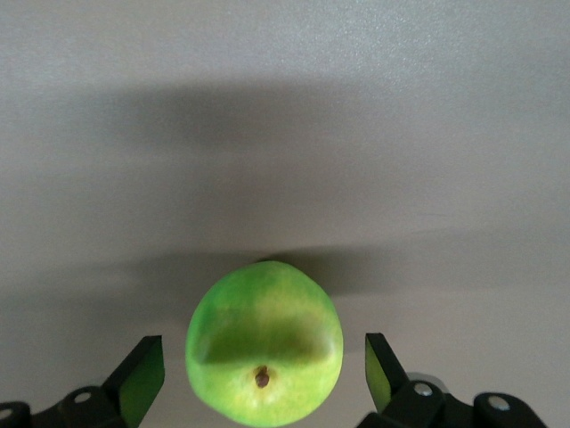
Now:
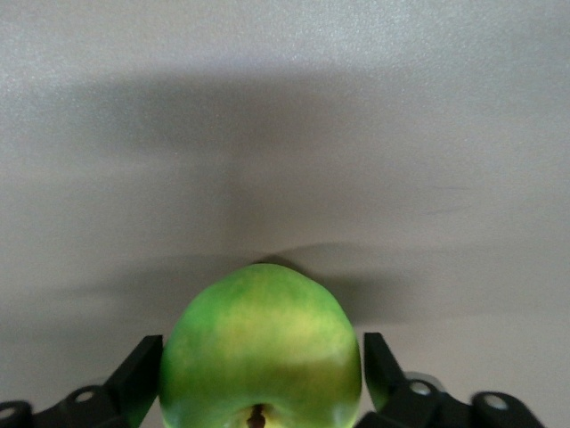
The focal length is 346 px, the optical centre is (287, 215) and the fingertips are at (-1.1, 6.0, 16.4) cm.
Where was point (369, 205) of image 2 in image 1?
[361, 199]
